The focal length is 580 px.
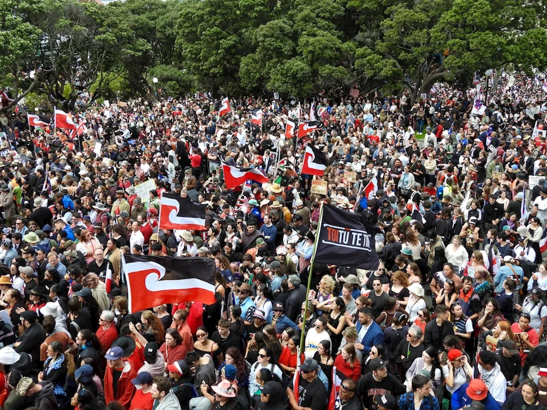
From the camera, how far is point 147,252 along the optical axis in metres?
11.0

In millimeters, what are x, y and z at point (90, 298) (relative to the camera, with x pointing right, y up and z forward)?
(-2532, -1293, 8094)

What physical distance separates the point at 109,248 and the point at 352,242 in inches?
186

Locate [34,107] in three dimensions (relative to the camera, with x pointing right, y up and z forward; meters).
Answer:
(-15.99, 6.53, 39.10)

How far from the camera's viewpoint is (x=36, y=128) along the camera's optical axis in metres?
28.1

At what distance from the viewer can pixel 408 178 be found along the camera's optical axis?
14144 millimetres

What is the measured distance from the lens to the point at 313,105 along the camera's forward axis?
2554 cm

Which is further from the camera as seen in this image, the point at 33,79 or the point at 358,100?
the point at 33,79

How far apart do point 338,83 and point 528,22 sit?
9.69 m

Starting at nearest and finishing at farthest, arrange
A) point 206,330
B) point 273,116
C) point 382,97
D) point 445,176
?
point 206,330
point 445,176
point 273,116
point 382,97

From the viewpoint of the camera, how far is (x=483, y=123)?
811 inches

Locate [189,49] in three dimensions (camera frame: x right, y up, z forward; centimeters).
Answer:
(-505, 938, 3522)

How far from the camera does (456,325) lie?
24.7 ft

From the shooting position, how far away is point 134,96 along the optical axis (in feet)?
144

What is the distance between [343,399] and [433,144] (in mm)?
13462

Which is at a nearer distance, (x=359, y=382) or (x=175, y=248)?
(x=359, y=382)

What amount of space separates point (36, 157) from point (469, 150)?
13845 millimetres

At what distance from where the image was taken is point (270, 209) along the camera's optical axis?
12141 mm

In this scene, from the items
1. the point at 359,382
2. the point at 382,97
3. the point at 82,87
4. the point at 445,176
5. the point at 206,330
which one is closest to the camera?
the point at 359,382

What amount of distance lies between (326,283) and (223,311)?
4.89 ft

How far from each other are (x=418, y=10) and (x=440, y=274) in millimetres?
22661

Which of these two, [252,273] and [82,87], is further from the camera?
[82,87]

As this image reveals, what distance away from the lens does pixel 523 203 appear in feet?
37.2
